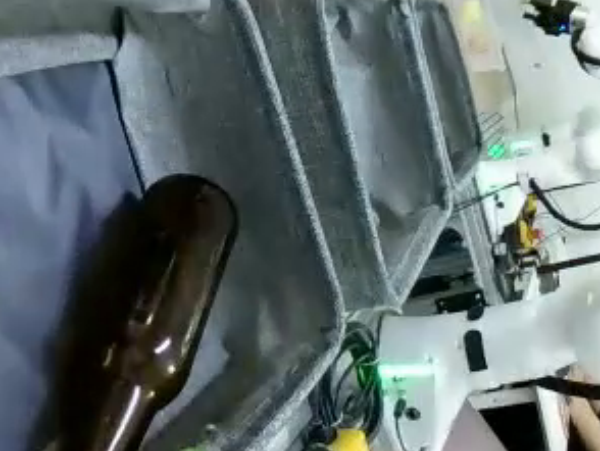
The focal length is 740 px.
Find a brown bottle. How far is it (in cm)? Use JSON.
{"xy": [182, 227], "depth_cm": 36.6}
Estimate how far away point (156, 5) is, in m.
0.366
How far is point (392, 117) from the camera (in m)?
0.719
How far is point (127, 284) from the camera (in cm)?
35.8
